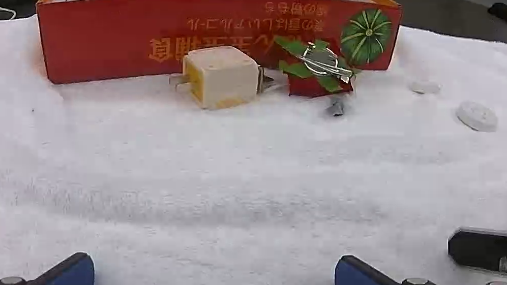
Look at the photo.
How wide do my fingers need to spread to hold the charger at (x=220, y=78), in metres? Roughly 0.053 m.
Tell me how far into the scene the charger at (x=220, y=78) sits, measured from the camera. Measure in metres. Roughly 0.249 m.
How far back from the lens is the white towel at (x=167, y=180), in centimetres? Roughly 19.6 cm.
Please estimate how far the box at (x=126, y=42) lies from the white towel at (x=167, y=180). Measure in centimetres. Roughly 13.5 cm.
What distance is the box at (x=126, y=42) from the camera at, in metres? Roughly 0.275 m.
